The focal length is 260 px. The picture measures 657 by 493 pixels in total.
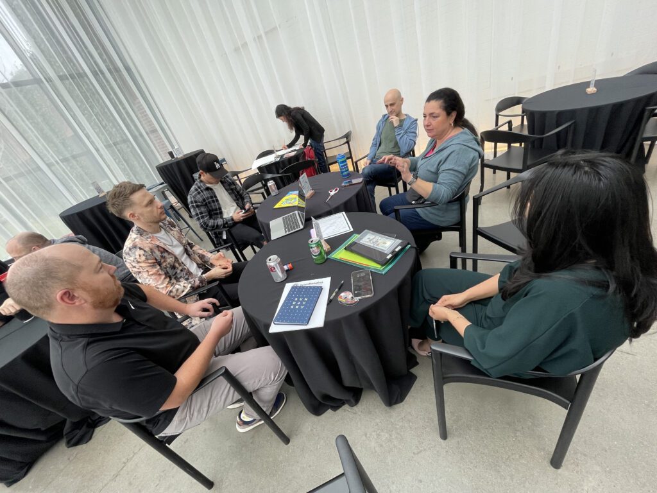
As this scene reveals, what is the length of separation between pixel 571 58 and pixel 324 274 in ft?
11.9

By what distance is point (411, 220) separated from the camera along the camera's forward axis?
189 centimetres

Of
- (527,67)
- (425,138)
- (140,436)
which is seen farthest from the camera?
(425,138)

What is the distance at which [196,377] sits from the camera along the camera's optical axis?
1.01 m

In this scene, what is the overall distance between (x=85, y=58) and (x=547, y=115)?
6245 mm

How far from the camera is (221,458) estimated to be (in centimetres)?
138

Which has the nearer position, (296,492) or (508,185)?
(296,492)

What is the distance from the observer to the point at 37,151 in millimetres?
3605

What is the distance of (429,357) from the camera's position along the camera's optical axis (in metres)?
1.51

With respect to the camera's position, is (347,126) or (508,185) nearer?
(508,185)

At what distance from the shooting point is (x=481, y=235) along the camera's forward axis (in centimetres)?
162

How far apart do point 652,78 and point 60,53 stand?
6.93 m

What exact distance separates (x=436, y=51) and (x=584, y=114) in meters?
1.87

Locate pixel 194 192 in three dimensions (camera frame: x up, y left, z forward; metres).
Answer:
(0.48, 1.18, 2.33)

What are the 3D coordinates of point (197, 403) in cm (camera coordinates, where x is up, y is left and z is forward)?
(-67, 56, 112)

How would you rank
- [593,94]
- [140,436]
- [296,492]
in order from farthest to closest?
[593,94], [296,492], [140,436]

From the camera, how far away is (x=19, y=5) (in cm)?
350

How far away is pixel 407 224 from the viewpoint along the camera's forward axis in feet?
6.25

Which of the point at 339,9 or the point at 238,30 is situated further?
the point at 238,30

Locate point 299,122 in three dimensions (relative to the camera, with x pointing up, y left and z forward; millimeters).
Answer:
(1714, 405, 3656)

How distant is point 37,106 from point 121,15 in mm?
2045

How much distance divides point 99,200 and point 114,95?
2511 millimetres

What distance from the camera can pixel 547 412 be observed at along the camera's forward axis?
1.19 m
